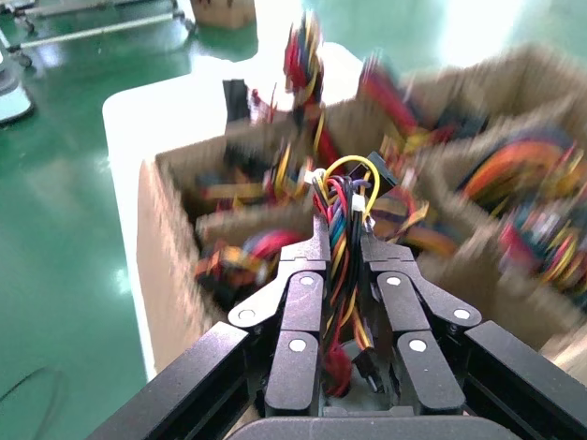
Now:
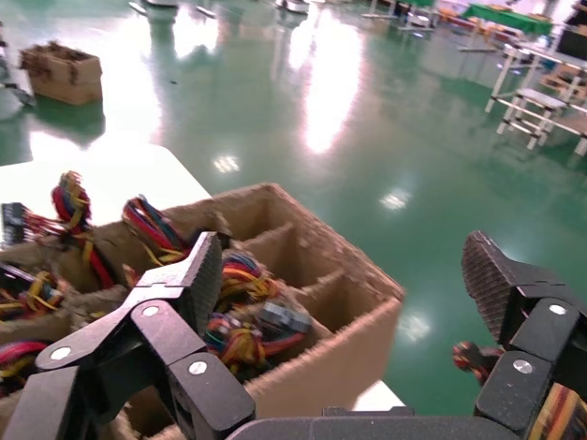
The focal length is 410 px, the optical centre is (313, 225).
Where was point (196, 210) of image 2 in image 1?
[438, 84]
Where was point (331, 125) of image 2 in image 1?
[504, 24]
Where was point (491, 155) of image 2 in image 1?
out of view
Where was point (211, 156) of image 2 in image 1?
hidden
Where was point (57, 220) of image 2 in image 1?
[289, 90]
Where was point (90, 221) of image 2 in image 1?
[324, 93]
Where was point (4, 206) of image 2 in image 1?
[225, 83]
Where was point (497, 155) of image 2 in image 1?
out of view
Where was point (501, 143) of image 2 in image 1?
out of view
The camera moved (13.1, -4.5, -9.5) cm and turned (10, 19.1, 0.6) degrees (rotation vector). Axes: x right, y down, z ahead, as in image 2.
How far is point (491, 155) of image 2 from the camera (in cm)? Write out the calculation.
In image 1: out of view, so can't triangulate
Depth by eye ≈ 349.5 cm
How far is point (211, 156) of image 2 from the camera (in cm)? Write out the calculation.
In image 1: hidden, so can't triangulate
Depth by eye ≈ 261.1 cm
